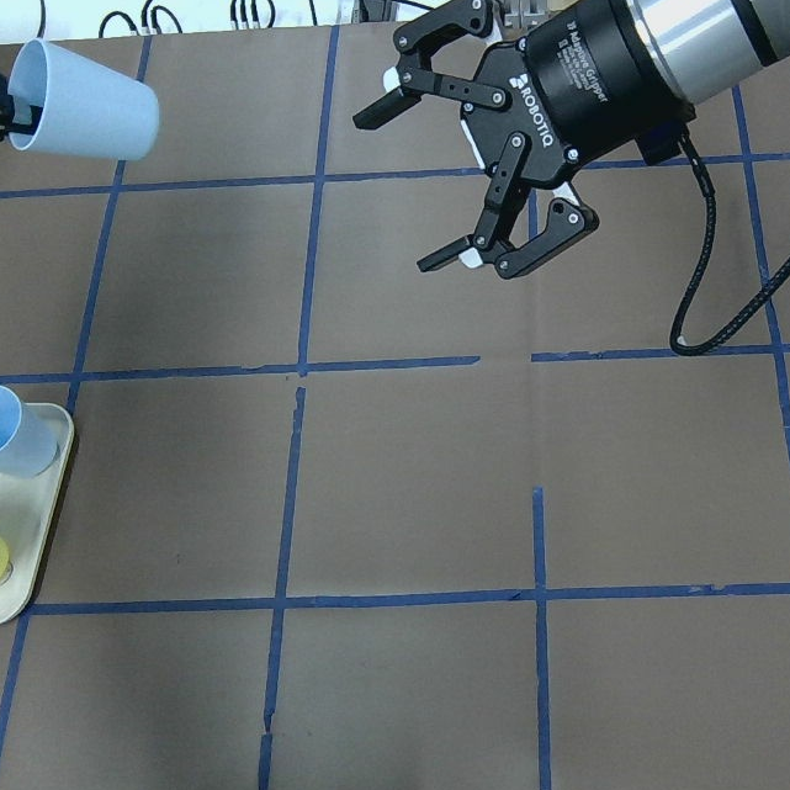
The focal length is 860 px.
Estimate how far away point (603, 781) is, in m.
0.716
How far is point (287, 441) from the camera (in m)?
0.861
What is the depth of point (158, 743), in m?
0.750
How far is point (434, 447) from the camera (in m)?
0.850
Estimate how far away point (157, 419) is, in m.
0.875
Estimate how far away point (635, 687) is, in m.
0.748
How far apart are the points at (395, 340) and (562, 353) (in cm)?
17.6
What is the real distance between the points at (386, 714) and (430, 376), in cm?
32.2
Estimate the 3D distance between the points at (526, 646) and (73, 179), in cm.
75.2
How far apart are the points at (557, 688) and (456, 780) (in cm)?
11.3
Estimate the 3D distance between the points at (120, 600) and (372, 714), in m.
0.264
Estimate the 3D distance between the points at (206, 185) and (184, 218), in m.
0.047
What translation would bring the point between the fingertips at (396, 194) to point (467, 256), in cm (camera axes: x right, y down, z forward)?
4.3, 4.0, -1.9
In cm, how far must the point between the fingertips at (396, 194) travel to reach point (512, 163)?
8.5
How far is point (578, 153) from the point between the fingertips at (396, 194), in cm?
12.0
